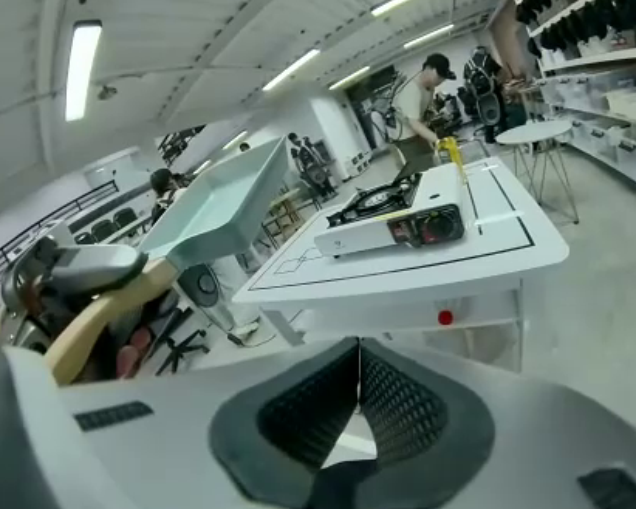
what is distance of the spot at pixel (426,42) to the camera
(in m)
3.514 m, roughly.
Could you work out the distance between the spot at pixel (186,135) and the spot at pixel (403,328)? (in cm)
About 672.6 cm apart.
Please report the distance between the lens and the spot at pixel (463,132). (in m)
4.058 m or so.
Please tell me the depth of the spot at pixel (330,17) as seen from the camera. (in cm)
Maybe 256.7 cm.
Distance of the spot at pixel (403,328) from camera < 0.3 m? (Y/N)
N
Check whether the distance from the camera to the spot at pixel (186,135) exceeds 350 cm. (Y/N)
Y
